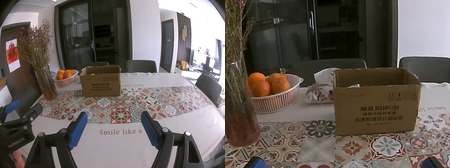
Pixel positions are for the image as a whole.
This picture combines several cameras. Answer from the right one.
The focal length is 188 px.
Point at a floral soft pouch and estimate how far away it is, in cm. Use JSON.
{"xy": [319, 93], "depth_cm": 69.5}
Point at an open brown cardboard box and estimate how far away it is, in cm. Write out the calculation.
Pixel: (376, 106)
Edges: (333, 102), (419, 99)
Span in pixels = √((419 − 333)² + (102 − 99)²) = 86 px
Physical span ≈ 23.0 cm
Depth = focal length × physical span / span in pixels = 188 × 23.0 / 86 = 50.3 cm
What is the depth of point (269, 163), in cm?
43.6
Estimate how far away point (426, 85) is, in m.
0.835
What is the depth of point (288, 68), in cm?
177.8
